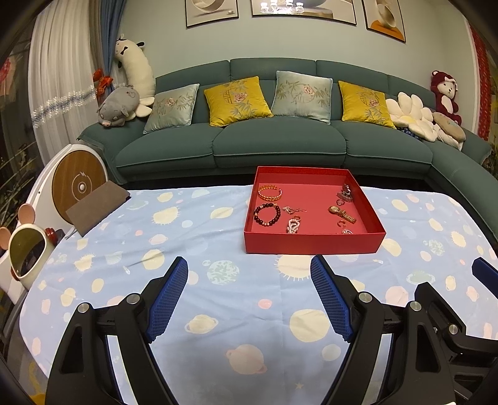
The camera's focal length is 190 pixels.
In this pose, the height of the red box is 0.049 m.
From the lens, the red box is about 0.463 m away.
